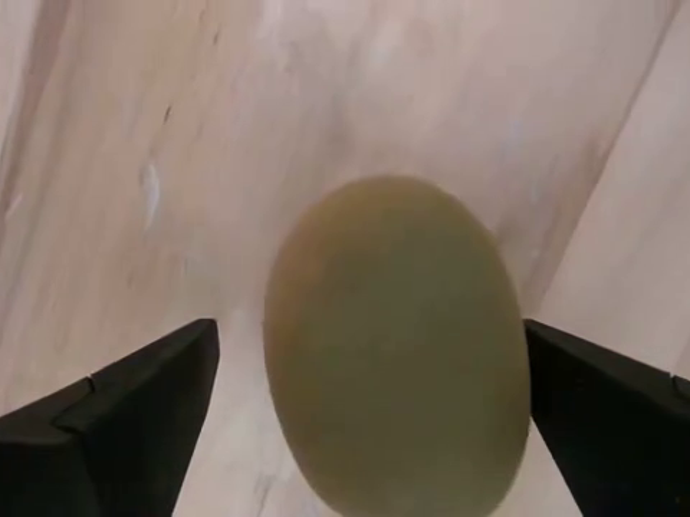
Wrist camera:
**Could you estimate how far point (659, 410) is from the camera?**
2.6 inches

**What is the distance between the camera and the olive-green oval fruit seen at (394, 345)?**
3.2 inches

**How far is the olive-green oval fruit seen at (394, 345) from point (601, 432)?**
1.5 inches

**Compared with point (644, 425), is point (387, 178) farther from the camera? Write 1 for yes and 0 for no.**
1

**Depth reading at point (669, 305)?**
5.4 inches

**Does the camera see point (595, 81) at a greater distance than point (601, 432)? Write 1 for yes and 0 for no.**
1

